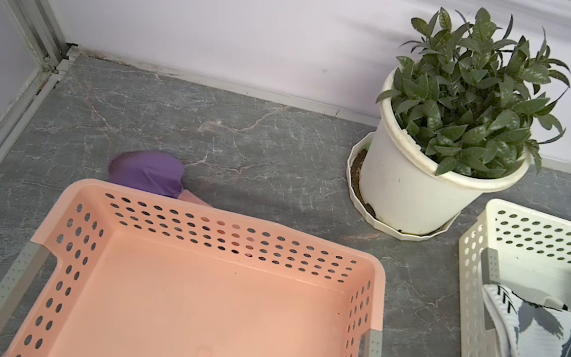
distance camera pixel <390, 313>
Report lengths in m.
0.366 metres
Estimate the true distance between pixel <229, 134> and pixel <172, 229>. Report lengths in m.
0.168 metres
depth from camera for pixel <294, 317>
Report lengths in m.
0.348 metres
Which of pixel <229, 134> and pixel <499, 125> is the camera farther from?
pixel <229, 134>
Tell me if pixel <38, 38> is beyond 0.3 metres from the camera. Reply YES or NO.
YES
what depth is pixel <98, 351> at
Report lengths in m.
0.313 metres
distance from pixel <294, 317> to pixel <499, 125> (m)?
0.267 metres
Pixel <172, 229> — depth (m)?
0.352 metres
